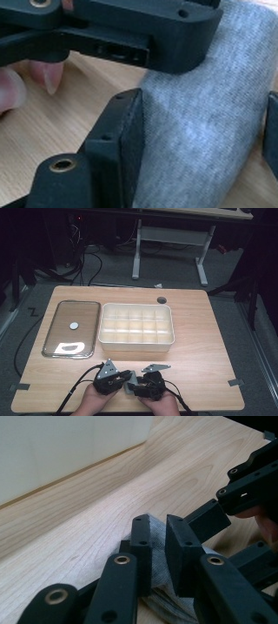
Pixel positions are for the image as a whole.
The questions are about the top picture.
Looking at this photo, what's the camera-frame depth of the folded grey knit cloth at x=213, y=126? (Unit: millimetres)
About 84 millimetres from the camera.

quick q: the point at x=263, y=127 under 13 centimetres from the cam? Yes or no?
Yes

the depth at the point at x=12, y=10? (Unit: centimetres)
The depth is 8.0 centimetres.

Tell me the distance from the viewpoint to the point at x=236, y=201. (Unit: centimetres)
The point at x=236, y=201 sits about 10.4 centimetres away.

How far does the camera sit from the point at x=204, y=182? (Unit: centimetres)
Estimated at 8.2 centimetres.

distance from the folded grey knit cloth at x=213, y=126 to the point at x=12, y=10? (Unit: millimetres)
They're about 60 millimetres apart.

